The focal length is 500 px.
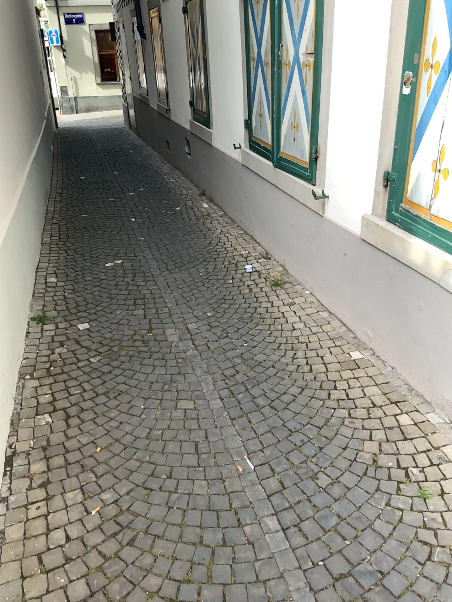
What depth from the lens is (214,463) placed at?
2.32 meters

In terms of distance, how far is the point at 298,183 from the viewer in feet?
12.3

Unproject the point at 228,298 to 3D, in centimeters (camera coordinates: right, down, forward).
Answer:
(3, 3, 391)

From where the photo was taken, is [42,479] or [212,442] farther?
[212,442]

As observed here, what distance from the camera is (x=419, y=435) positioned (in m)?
2.37

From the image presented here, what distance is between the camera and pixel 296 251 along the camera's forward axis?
4004 millimetres

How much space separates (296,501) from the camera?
6.91 feet

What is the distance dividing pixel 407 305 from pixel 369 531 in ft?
3.88

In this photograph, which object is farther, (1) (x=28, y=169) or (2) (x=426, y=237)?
(1) (x=28, y=169)

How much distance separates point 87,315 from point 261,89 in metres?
2.34

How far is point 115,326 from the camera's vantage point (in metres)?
3.53

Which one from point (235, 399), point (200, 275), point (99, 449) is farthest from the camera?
point (200, 275)

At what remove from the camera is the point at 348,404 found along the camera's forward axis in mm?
2633

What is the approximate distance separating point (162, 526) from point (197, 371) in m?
1.15

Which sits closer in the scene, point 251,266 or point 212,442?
point 212,442

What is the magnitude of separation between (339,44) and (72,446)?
103 inches

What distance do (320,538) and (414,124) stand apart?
73.3 inches

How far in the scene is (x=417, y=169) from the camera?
2424mm

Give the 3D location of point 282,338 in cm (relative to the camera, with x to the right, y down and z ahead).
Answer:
(38, 29, 330)

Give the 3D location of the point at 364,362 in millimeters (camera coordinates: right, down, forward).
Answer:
(827, 401, 2965)

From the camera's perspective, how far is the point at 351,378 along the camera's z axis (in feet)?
9.30

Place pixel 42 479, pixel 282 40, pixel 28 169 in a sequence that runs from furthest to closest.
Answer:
1. pixel 28 169
2. pixel 282 40
3. pixel 42 479

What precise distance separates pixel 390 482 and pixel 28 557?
1.47 metres
